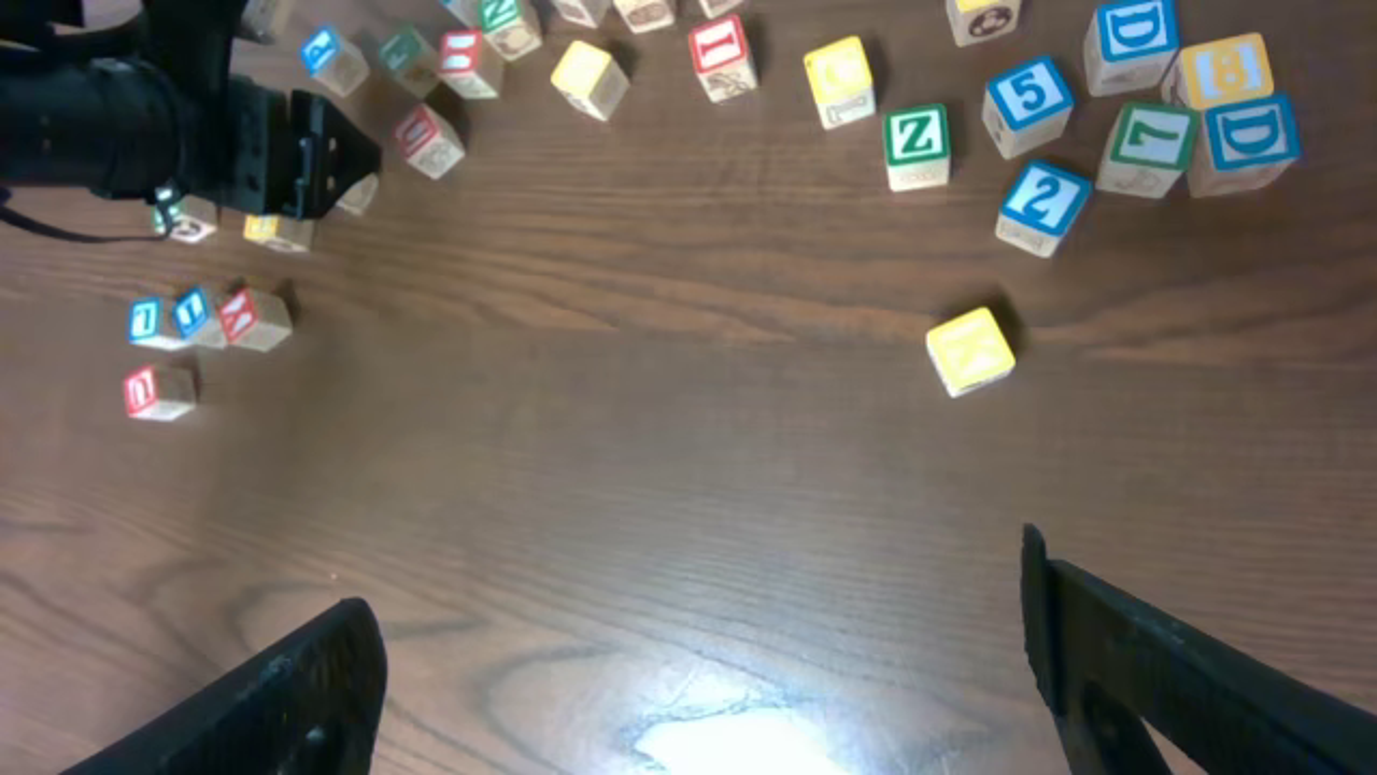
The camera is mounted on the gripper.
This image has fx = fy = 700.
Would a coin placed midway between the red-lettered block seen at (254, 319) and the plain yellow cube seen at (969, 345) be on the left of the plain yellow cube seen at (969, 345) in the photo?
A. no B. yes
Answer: B
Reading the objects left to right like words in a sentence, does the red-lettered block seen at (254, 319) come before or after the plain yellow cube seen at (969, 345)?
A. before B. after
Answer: A
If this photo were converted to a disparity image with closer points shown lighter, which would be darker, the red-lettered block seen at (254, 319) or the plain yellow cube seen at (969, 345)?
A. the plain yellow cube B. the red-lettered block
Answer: B
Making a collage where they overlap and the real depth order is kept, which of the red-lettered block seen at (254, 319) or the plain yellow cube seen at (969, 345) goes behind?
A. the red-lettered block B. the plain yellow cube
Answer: A
